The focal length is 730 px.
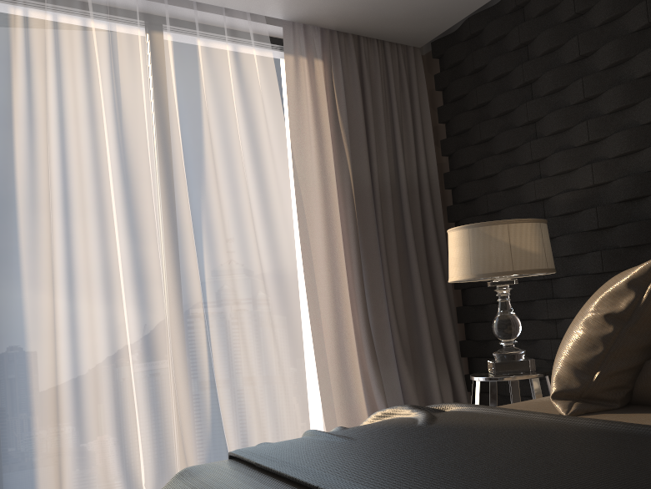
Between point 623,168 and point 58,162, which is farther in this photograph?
point 58,162

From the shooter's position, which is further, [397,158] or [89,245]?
[397,158]

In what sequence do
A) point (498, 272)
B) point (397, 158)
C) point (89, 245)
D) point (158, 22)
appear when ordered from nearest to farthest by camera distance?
point (498, 272)
point (89, 245)
point (158, 22)
point (397, 158)

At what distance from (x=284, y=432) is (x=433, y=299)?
1161 mm

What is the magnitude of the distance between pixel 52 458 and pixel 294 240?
5.00 feet

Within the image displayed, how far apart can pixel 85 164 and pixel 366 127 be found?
5.22 feet

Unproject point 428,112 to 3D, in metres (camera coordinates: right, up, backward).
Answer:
(0.63, 0.81, -4.47)

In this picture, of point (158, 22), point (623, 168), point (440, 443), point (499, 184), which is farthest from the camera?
point (499, 184)

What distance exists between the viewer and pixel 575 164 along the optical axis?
3341mm

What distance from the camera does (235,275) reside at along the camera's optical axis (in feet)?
12.1

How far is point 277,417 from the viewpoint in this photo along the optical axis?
371 cm

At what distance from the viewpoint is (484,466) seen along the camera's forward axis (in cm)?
126

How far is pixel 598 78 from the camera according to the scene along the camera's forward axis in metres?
3.20

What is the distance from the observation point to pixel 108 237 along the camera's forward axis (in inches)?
131

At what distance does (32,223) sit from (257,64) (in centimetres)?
143

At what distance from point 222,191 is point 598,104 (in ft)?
6.06

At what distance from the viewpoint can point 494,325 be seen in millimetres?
3069

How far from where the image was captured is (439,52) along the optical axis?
4341 mm

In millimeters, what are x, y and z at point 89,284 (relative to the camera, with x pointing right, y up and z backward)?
(-1009, -176, -3283)

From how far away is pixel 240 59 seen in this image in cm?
384

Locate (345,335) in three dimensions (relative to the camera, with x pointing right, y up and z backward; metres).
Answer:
(0.11, -0.48, -3.88)

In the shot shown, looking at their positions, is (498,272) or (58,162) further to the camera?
(58,162)

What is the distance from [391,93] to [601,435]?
3205mm
